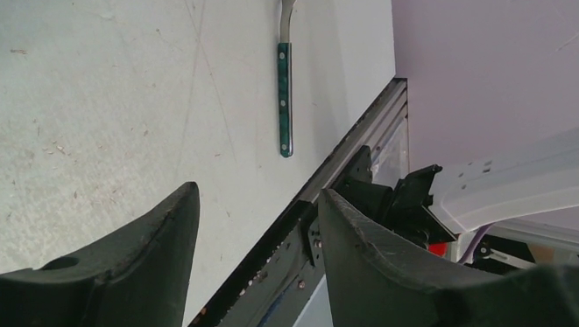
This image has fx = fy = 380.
**Where along the depth axis is the surface at (46, 191), counting from the camera?**
200 mm.

**depth from camera for the surface at (444, 137)**
749 mm.

**Along the viewing direction, how far away is the surface at (482, 43)?**
623 mm.

**How far does the camera sit from the surface at (358, 220)?**
107 mm.

